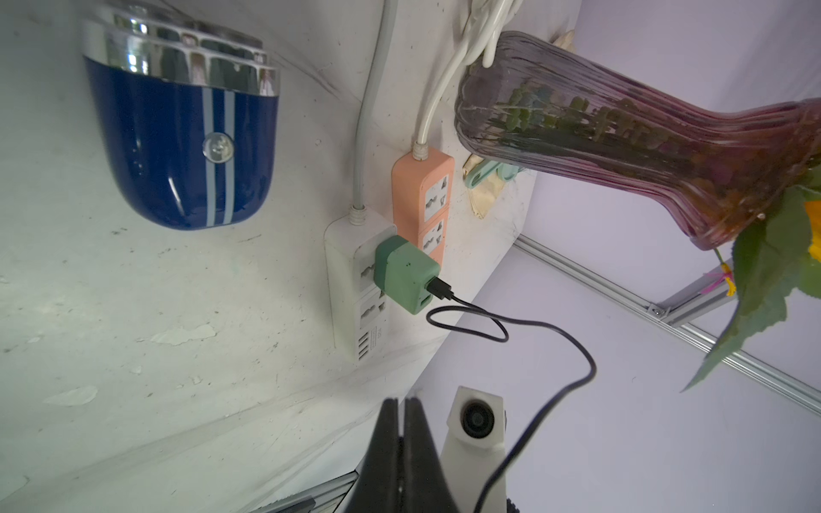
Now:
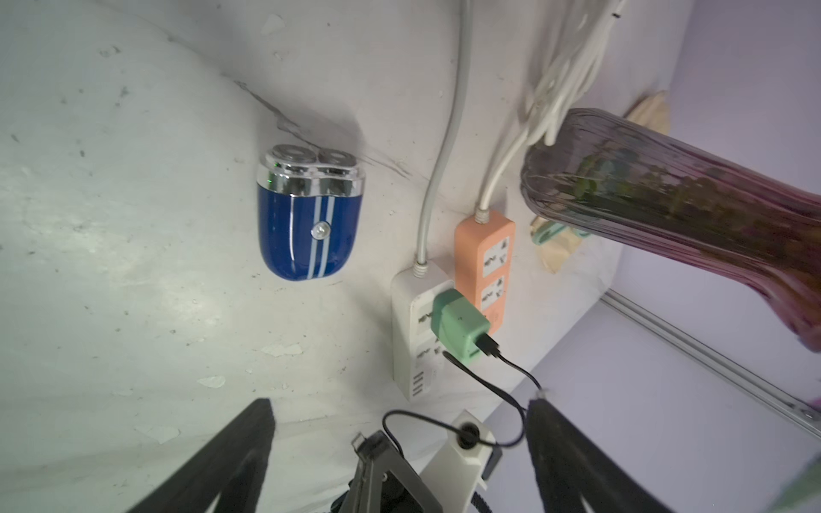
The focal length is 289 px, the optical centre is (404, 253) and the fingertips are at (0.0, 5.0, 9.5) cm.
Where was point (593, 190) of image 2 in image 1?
[524, 121]
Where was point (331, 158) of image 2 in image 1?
[220, 30]
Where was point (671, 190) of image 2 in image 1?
[596, 113]
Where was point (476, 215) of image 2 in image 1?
[414, 151]
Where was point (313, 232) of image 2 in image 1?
[206, 150]
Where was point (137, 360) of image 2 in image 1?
out of view
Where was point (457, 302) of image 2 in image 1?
[403, 247]
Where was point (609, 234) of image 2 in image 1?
[538, 166]
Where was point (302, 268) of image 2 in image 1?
[197, 209]
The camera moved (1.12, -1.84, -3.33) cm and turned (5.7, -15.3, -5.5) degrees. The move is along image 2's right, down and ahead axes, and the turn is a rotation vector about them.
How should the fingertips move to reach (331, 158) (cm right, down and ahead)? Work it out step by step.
Same point in image 1: (220, 30)
Lens distortion: small
With the camera's turn undone = (220, 30) rotated by (-5.7, 15.3, 5.5) degrees = (339, 83)
Disparity in y = 83 - 158 = -75 px
Pixels from centre = 83 - 253 = -170 px
Depth = (focal length * move down - pixels from centre * move ahead) / disparity = (289 * (-1.84) - (-170) * (-3.33)) / (-75) = (-531.76 - 566.1) / (-75) = -1097.86 / (-75) = 14.6 cm
Right of the camera: about -3.7 cm
Down from the camera: about -4.5 cm
From the fingertips = (right, down, depth) - fingertips = (-3.7, -4.5, 14.6) - (0.0, 5.0, 9.5) = (-3.7, -9.5, 5.1) cm
Would closing now pinch that exact spot? no
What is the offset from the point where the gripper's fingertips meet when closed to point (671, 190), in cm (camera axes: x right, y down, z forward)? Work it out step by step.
Same point in image 1: (596, 113)
Lens distortion: small
With the camera's turn undone = (596, 113) rotated by (-5.7, 15.3, 5.5) degrees = (737, 142)
Disparity in x = 737 - 671 = 66 px
Pixels from centre = 737 - 404 = 333 px
Depth = (focal length * move right - pixels from centre * move ahead) / disparity = (289 * 1.12 - 333 * (-3.33)) / 66 = (323.68 - (-1108.89)) / 66 = 1432.57 / 66 = 21.7 cm
Right of the camera: about 20.2 cm
Down from the camera: about -4.4 cm
From the fingertips = (right, down, depth) - fingertips = (20.2, -4.4, 21.7) - (0.0, 5.0, 9.5) = (20.2, -9.4, 12.2) cm
Would closing now pinch that exact spot? no
